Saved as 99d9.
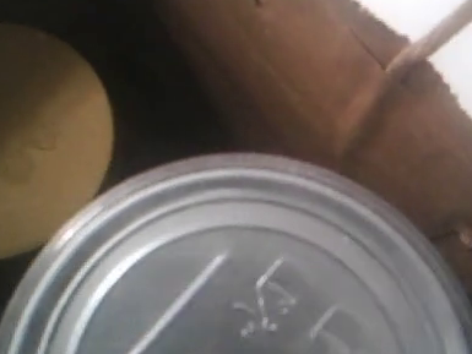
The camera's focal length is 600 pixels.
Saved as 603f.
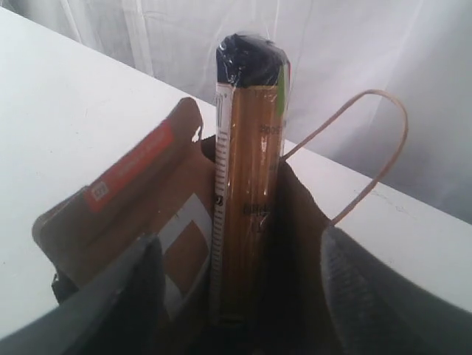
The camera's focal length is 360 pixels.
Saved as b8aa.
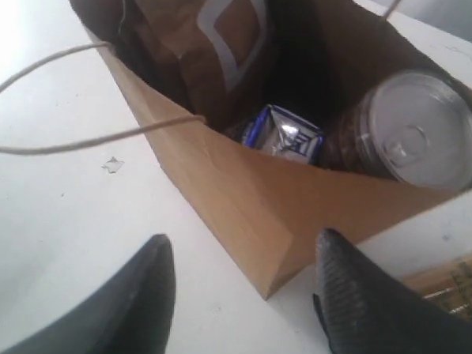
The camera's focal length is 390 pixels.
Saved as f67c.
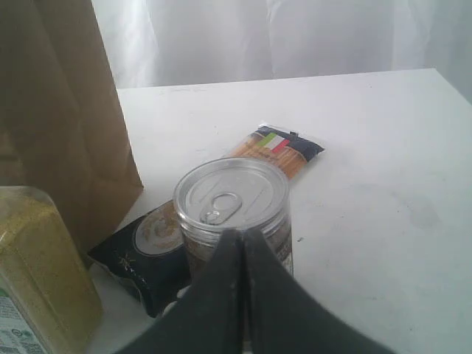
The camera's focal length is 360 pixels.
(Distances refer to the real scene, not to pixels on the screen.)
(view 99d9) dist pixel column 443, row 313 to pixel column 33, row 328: 0.06 m
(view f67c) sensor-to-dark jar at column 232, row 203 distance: 0.23 m
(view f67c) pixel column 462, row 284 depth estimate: 0.30 m
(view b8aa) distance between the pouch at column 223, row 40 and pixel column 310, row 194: 0.12 m
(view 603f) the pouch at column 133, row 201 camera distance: 0.20 m
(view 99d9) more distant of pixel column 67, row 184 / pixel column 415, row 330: Pixel column 67, row 184
